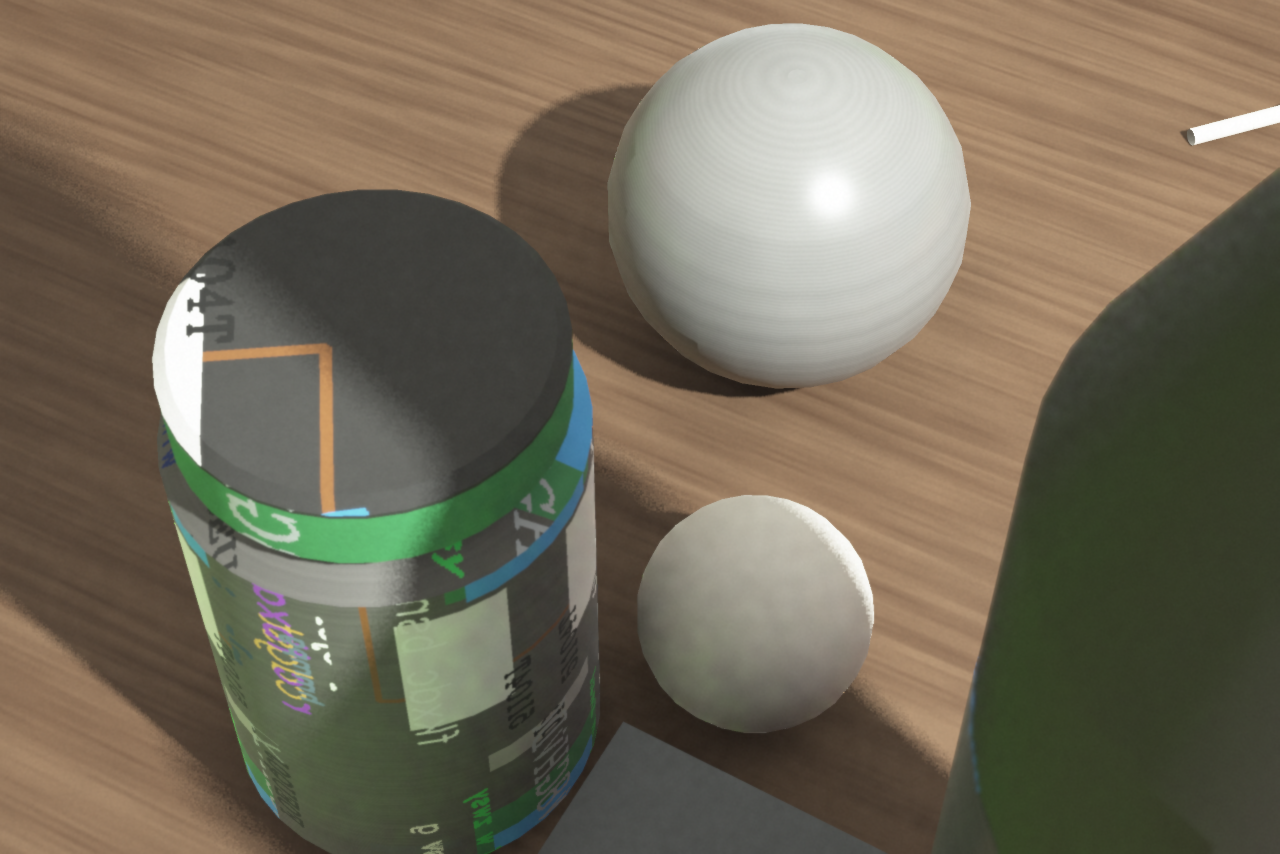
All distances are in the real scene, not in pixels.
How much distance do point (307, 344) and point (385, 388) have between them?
0.013 meters

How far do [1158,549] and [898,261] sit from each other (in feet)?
0.728

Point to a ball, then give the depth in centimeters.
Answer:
[755, 614], 35.9 centimeters

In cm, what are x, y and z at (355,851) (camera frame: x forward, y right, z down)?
(36.3, -4.6, 6.8)

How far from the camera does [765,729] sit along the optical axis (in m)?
0.372

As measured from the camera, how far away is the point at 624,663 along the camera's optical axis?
39.6 centimetres

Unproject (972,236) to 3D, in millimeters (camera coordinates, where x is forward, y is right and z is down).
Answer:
(455, 67, -39)

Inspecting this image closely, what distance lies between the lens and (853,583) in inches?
14.47

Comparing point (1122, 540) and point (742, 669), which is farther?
point (742, 669)

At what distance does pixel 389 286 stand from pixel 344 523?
3.7 cm

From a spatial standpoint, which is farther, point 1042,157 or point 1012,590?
point 1042,157

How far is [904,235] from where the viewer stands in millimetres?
389

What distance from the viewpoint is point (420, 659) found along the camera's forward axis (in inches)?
12.37

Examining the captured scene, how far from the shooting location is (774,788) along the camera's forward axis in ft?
1.251

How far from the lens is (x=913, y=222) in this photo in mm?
389

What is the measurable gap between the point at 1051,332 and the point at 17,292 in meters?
0.204

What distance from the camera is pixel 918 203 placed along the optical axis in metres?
0.389

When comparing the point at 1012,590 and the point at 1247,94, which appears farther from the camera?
the point at 1247,94
